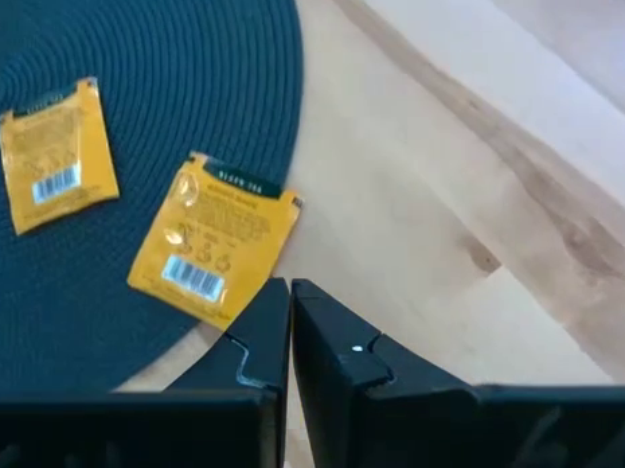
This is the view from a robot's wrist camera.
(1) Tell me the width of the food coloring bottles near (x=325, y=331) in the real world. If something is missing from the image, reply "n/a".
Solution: n/a
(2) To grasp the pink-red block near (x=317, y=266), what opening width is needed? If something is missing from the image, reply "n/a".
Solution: n/a
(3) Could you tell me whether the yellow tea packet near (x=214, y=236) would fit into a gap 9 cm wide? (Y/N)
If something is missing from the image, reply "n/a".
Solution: Y
